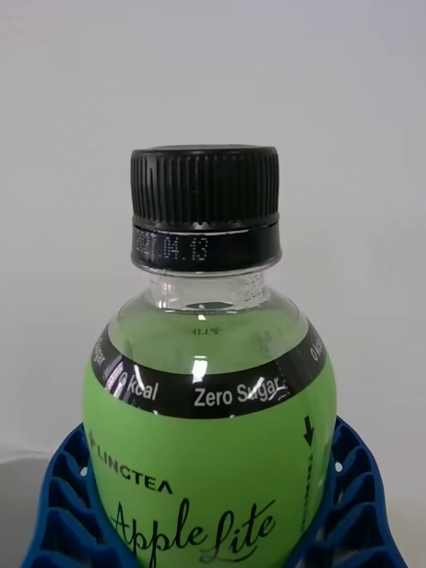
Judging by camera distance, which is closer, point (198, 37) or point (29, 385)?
point (198, 37)

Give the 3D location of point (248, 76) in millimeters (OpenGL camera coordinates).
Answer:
(25, 147, -256)

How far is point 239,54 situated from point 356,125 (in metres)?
0.096

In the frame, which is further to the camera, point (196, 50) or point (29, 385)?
point (29, 385)

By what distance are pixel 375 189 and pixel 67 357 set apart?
0.274 m

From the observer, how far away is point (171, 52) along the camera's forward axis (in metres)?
0.257

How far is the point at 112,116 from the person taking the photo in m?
0.267

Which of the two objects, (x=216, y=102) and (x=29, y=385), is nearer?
(x=216, y=102)

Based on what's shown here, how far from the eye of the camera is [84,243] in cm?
28.6

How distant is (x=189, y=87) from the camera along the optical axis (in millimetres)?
261

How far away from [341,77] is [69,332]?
0.281 metres

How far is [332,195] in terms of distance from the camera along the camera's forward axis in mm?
260

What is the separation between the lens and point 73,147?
27.2 cm

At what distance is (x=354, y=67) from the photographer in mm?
249

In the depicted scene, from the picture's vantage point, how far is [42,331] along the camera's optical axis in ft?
0.988

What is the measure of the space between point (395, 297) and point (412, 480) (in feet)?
0.462

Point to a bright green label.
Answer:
(209, 471)

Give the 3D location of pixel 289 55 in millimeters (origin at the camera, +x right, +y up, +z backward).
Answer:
(53, 158, -252)
